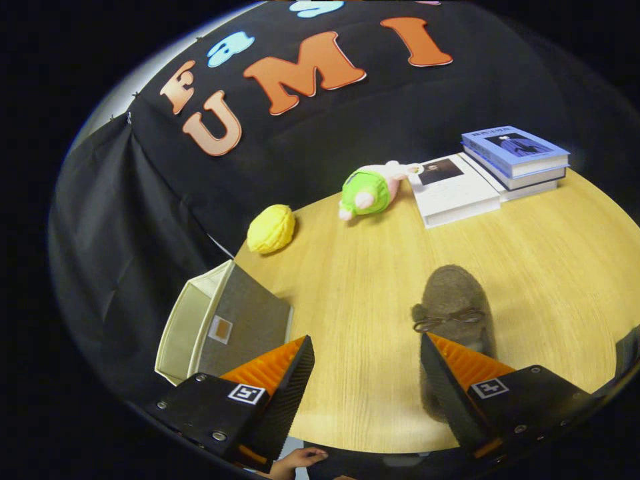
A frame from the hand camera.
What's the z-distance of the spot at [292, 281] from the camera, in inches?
19.6

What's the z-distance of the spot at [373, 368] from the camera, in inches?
9.3

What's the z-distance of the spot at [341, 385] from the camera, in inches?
9.4

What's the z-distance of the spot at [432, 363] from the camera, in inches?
3.7

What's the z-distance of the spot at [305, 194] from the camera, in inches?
34.0

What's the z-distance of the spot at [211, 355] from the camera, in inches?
8.6

